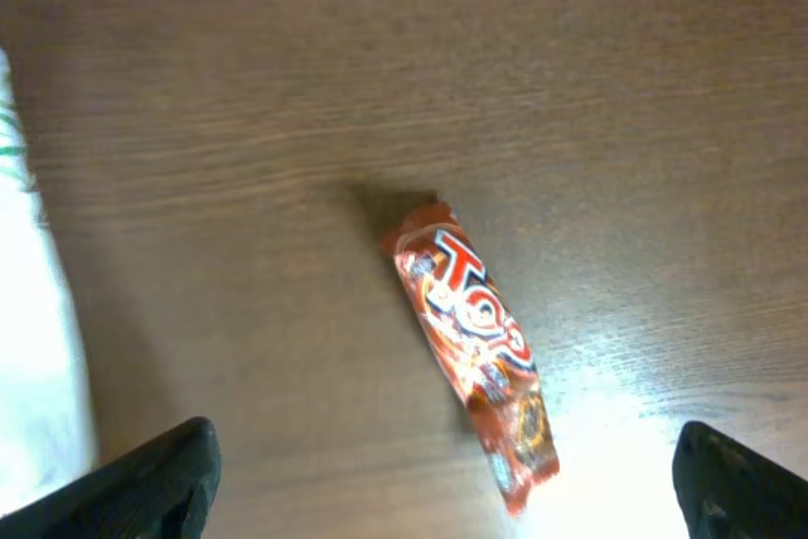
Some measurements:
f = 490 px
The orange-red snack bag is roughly 0.044 m across.
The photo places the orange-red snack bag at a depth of 0.237 m.
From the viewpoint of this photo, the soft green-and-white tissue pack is 0.201 m away.
